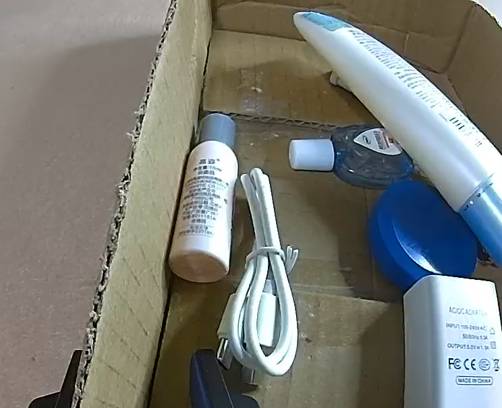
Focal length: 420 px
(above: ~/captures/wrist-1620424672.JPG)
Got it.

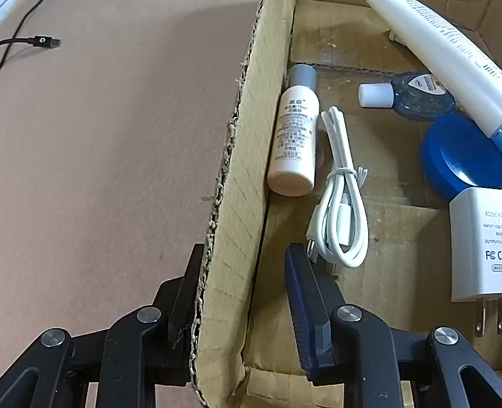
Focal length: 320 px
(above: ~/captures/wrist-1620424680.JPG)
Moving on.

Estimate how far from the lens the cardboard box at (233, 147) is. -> 8.9 cm
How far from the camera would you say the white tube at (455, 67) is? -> 12.3 cm
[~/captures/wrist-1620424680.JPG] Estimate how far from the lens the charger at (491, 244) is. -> 10.4 cm
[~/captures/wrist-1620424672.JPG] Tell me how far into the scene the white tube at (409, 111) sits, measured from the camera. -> 15.4 cm
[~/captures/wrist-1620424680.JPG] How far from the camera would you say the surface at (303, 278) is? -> 9.9 cm
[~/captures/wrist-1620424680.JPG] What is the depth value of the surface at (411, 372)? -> 6.8 cm
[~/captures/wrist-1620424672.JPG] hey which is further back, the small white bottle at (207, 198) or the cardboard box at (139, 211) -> The small white bottle
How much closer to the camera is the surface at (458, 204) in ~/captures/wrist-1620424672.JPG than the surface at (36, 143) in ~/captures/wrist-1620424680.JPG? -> 2.9 cm
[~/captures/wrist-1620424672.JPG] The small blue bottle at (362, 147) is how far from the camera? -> 17.2 cm
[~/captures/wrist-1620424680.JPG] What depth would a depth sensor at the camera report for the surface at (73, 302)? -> 13.6 cm
